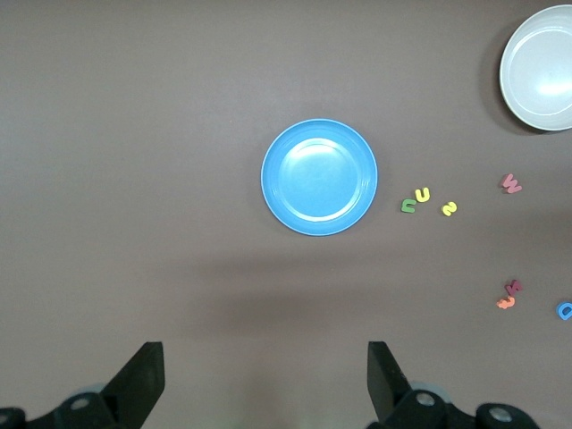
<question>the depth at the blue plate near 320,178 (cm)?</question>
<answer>60.5 cm</answer>
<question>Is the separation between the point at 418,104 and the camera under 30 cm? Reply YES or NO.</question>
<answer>NO</answer>
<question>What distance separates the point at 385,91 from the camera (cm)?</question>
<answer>58.9 cm</answer>
